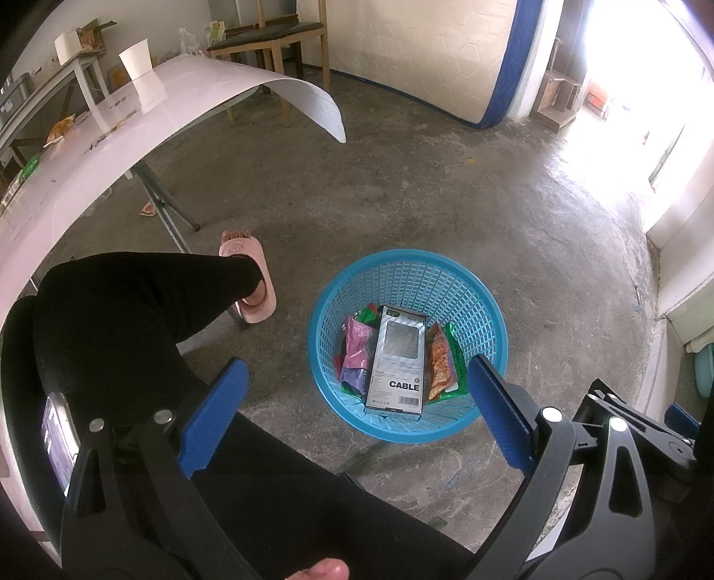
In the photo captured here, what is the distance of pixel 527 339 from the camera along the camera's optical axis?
20.97 inches

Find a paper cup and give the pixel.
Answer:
(136, 62)

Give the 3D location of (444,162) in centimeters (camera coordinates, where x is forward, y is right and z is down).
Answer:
(83.3, 28.7, -41.9)

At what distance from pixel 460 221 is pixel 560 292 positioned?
0.344 m

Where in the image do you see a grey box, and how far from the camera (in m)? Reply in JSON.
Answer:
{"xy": [397, 357], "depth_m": 0.400}

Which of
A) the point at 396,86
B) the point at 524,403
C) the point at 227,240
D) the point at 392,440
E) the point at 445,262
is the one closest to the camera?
the point at 524,403

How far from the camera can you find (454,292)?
1.285 ft

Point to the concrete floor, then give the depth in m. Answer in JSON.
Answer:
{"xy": [446, 187], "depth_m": 0.765}

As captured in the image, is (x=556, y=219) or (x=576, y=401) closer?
(x=576, y=401)

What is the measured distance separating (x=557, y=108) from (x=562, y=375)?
1.819 meters

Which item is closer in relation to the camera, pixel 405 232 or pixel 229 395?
pixel 229 395

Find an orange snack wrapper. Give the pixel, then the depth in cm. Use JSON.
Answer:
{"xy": [439, 361], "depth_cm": 38.3}

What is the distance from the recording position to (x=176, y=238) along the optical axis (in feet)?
1.362

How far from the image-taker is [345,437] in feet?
1.470

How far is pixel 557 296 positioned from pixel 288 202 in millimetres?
779

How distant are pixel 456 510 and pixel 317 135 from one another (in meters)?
1.187

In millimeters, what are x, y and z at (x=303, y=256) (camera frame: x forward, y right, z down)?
(641, -134, -71)

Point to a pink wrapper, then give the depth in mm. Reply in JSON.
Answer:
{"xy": [357, 345], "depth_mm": 404}

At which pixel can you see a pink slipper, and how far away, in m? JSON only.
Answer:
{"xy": [267, 294], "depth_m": 0.559}

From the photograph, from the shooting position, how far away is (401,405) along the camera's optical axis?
34.3 cm

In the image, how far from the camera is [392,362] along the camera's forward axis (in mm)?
392

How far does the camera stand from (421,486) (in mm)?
397

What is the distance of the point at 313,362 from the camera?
303mm
